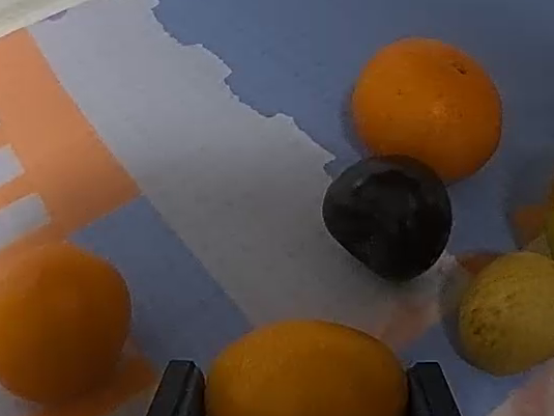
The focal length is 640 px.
1. Does the dark fruit at (x=387, y=212) fall inside the right half of the frame?
yes
2. Should someone behind the camera, looking the same way, grab the dark fruit at (x=387, y=212) with their right or left hand to avoid reaching across their body?
right
